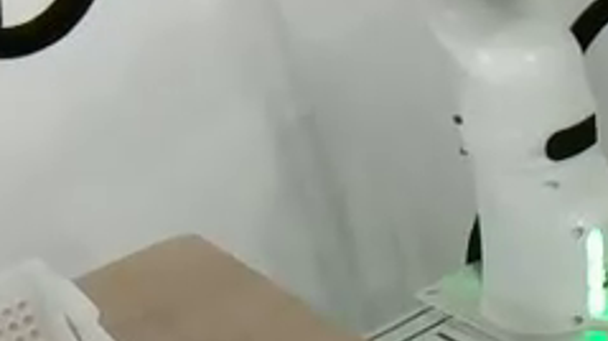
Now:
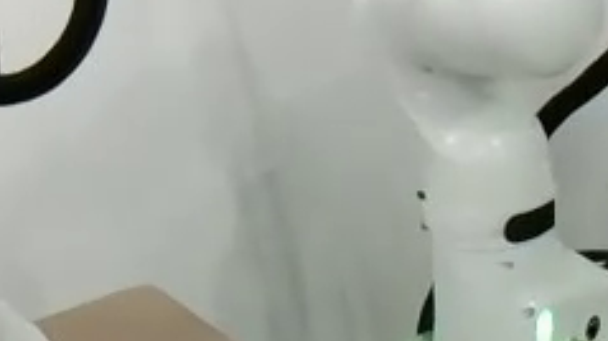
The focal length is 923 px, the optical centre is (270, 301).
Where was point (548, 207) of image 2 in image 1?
[589, 122]
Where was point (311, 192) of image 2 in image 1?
[351, 131]
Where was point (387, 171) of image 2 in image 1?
[426, 105]
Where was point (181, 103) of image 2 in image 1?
[212, 52]
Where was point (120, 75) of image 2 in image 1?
[147, 29]
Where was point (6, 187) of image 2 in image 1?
[41, 151]
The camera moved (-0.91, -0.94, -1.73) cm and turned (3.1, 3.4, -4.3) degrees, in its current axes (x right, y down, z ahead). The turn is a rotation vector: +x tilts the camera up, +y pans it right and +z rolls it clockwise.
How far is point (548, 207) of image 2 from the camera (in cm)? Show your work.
Match in image 1: (589, 122)
Lens distortion: too large to triangulate
Depth by eye ~ 74.2 cm
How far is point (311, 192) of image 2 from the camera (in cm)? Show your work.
Match in image 1: (351, 131)
Lens distortion: small
Corrected for the turn = (351, 131) rotated by (-3.1, -3.4, 4.3) degrees = (306, 187)
Parallax in x = 306 - 311 = -5 px, too small to triangulate
Depth by eye ~ 168.7 cm
